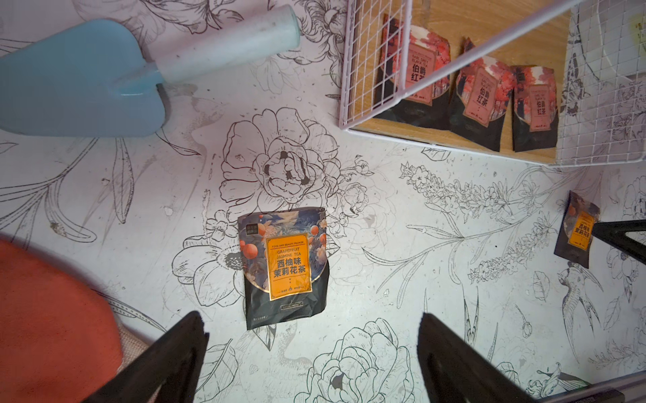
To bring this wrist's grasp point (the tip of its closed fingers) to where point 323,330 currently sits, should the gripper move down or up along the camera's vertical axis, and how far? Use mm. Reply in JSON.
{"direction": "down", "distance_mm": 69}

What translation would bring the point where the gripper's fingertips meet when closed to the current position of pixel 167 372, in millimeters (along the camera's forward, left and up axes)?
(-23, 46, -2)

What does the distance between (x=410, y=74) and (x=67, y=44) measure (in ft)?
0.84

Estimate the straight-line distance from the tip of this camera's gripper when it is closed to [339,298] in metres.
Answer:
0.14

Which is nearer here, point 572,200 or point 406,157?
point 406,157

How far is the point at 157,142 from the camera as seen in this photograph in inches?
6.69

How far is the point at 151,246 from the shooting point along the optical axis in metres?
0.17

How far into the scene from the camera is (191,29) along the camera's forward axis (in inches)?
6.81

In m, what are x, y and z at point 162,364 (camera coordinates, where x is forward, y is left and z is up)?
(0.069, 0.046, -0.048)

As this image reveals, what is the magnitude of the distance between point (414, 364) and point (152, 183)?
1.013 ft

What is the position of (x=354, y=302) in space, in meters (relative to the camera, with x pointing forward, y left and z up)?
(0.225, -0.041, -0.098)

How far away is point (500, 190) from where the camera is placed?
0.28 m

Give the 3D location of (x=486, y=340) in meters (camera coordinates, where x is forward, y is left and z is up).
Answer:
(0.283, -0.218, -0.167)

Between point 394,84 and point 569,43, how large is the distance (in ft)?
0.99

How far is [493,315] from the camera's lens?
284 millimetres

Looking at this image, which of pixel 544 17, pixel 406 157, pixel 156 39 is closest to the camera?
pixel 544 17

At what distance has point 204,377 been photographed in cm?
18.7

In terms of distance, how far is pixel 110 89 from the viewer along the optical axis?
0.16 m

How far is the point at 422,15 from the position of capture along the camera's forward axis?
218 millimetres

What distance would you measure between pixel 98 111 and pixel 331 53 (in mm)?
184

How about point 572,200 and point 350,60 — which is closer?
point 350,60

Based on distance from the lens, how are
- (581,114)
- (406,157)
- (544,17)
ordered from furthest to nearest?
(581,114), (406,157), (544,17)

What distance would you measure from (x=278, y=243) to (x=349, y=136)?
0.11 meters

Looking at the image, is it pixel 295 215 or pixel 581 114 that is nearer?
pixel 295 215

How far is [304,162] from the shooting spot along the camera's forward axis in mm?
203

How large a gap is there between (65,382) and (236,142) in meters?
0.20

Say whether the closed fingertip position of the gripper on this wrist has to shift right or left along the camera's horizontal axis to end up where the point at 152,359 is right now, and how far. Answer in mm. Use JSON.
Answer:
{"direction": "left", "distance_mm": 49}
